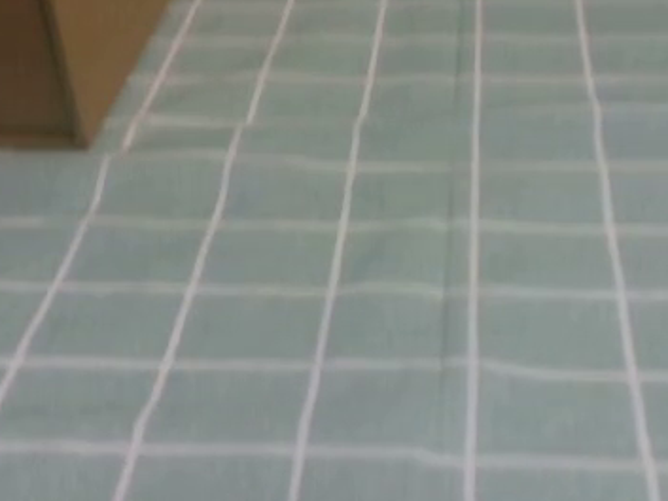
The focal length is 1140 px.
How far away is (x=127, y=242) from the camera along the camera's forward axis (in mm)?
423

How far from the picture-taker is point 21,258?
418 mm

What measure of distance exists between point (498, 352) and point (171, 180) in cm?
16.4

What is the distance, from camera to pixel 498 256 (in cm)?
40.2

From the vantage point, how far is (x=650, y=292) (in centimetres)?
38.0

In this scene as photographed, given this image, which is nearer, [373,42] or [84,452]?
[84,452]

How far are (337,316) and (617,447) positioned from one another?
0.337 ft

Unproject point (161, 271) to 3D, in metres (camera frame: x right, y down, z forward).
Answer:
(-0.061, 0.007, 0.407)

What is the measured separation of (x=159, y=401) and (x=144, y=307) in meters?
0.05

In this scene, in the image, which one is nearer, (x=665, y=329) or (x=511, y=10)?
(x=665, y=329)

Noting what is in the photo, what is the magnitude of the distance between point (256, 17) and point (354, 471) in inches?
12.79

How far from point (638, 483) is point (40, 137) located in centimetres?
28.8

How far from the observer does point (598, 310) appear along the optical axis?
0.37m

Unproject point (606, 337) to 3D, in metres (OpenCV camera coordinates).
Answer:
(0.087, 0.028, 0.362)

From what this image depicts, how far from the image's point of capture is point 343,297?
38.7 cm

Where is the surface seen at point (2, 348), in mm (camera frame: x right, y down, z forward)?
(-108, 32, 376)

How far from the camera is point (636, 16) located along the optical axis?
1.837ft

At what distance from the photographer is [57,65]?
45.4 cm

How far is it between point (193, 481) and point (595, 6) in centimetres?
35.7

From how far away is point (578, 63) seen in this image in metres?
0.52

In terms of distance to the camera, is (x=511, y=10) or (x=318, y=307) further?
(x=511, y=10)
